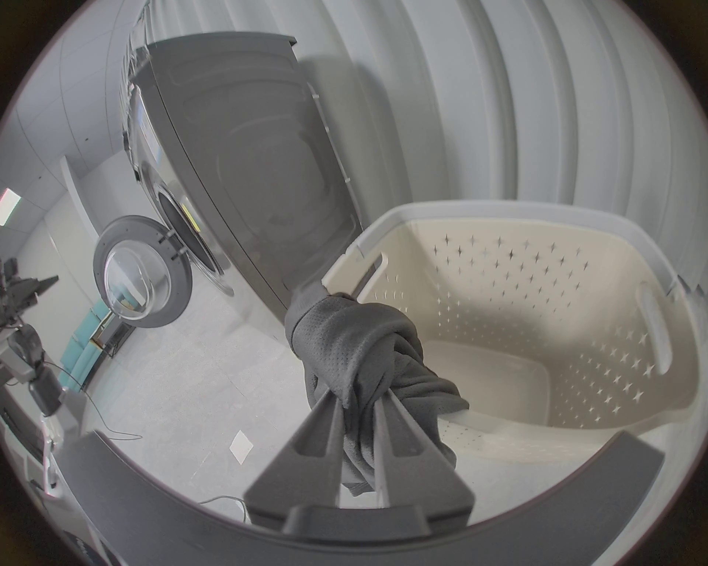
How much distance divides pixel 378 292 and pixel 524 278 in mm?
236

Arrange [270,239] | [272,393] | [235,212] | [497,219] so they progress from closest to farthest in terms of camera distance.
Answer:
[497,219] → [235,212] → [270,239] → [272,393]

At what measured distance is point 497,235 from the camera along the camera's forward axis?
23.3cm

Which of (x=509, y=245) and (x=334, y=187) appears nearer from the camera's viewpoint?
(x=509, y=245)

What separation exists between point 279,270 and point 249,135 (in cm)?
27.2

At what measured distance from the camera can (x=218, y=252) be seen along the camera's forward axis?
1.001 ft

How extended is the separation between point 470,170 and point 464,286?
14.71 inches

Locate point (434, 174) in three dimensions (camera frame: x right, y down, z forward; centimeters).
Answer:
(23.8, -32.4, 50.5)

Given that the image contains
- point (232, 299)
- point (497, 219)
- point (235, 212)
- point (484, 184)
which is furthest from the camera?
point (232, 299)

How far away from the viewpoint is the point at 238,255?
305 mm

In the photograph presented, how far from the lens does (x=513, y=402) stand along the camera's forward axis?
0.288m

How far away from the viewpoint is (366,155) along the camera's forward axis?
1.825 feet

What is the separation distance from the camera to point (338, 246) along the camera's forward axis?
0.519m

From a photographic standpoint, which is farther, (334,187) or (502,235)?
(334,187)

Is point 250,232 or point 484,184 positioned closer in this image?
point 250,232

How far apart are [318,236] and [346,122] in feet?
1.272

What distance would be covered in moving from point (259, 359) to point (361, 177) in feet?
2.395

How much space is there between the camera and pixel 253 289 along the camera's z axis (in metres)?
0.338

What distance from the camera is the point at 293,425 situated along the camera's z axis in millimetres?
410

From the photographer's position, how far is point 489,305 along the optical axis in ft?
1.029

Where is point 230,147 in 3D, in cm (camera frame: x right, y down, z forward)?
(-21.5, -23.4, 25.2)

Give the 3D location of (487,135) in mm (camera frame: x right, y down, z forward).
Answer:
(323, -358, 337)

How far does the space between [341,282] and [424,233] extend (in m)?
0.169
